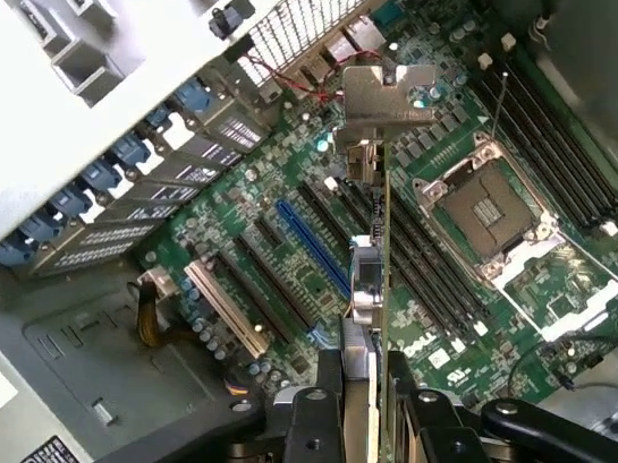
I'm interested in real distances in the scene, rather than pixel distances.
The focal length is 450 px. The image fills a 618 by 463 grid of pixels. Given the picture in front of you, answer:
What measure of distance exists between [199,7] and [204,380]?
28.3 cm

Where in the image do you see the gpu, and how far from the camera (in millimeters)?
(372, 288), 149 millimeters

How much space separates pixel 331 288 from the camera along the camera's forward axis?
33.6cm

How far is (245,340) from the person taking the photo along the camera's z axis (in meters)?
0.33

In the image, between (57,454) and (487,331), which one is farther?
(487,331)

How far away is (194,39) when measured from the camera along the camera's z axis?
7.18 inches

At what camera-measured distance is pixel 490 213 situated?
32.1 centimetres

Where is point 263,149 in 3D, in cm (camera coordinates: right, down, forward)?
(-3.3, -6.1, 33.5)

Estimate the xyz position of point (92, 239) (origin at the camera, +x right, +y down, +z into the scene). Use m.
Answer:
(-0.125, 0.005, 0.262)

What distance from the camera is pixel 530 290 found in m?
0.32

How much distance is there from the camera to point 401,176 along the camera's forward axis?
12.84 inches

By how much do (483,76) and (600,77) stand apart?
2.92 inches

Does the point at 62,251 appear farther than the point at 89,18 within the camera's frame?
No

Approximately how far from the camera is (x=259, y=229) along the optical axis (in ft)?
1.08

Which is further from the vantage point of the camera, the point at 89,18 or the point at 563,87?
the point at 89,18

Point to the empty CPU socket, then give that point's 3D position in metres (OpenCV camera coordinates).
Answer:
[492,207], at (0.134, -0.017, 0.321)

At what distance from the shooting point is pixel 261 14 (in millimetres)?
181

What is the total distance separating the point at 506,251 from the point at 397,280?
8.2 cm

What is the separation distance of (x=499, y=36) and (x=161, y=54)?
24.5 cm
